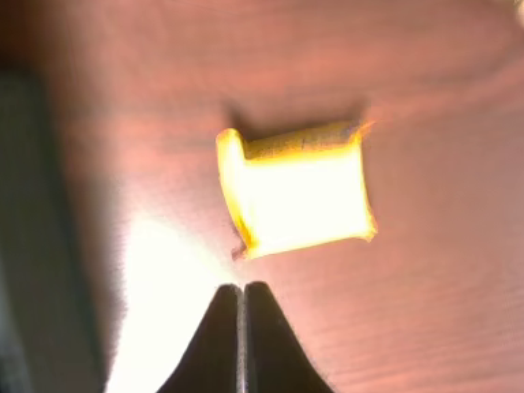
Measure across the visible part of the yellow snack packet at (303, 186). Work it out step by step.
Physical size ≈ 6.8 cm
Opposite edges: (224, 195), (363, 181)
Size in the image = sqrt((363 - 224)^2 + (195 - 181)^2) = 140 px
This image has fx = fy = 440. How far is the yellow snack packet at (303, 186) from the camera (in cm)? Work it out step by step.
Depth = focal length * physical size / size in the image = 440 * 6.8 / 140 = 21.4 cm
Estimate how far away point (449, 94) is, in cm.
22.1
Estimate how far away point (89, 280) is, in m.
0.228
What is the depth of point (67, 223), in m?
0.220
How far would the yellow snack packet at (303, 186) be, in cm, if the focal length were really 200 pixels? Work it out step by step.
Depth = focal length * physical size / size in the image = 200 * 6.8 / 140 = 9.7 cm
